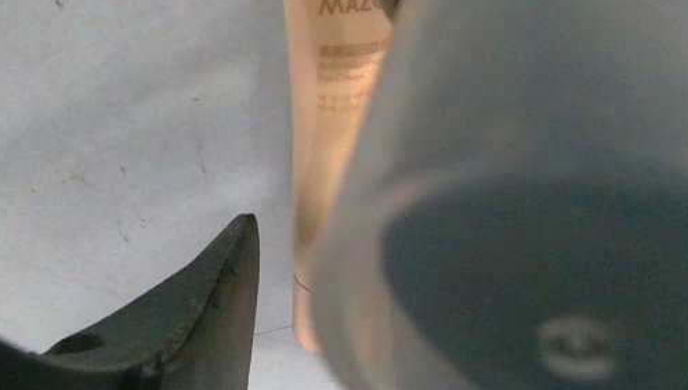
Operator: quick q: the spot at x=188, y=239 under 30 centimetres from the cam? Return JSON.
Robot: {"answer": true}
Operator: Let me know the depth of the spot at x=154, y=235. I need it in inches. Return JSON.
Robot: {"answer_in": 7.3}
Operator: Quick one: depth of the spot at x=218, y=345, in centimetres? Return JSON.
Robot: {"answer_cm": 8.4}
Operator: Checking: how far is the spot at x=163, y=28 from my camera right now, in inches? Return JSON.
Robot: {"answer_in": 5.1}
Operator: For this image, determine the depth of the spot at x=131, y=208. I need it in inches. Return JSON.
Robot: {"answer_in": 7.0}
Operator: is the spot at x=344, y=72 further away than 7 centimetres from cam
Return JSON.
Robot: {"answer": true}
